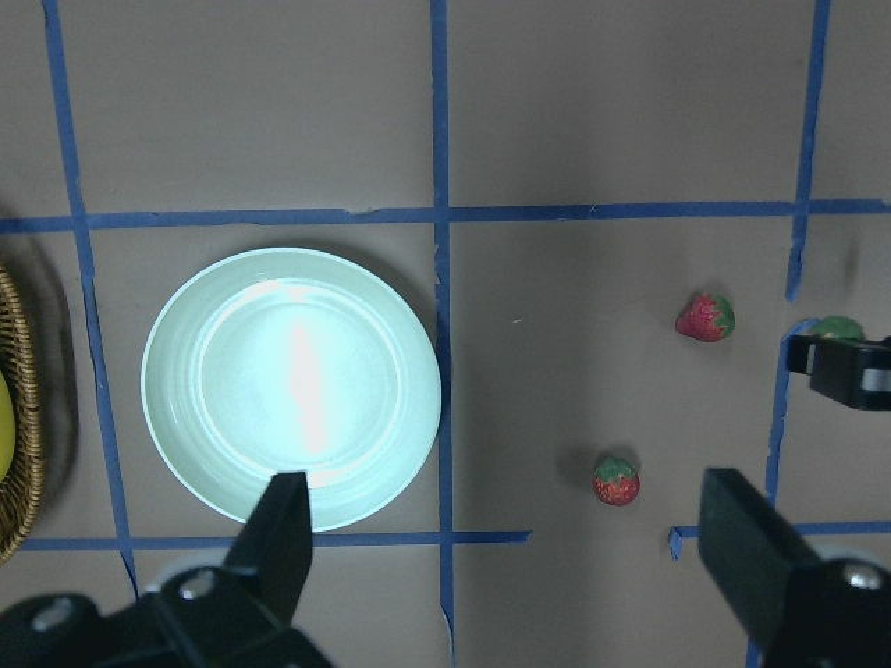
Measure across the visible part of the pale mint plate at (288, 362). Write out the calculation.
Physical size ≈ 19.7 cm
Edges: (143, 370), (440, 404)
Size in pixels = √((440 - 143)² + (404 - 370)²) = 299 px
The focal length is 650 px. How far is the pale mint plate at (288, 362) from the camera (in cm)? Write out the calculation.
Distance = focal length · physical size / size in pixels = 650 · 19.7 / 299 = 42.8 cm
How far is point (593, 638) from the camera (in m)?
0.501
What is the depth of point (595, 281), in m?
0.441
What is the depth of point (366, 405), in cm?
45.1
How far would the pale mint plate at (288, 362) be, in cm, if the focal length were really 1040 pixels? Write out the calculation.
Distance = focal length · physical size / size in pixels = 1040 · 19.7 / 299 = 68.5 cm
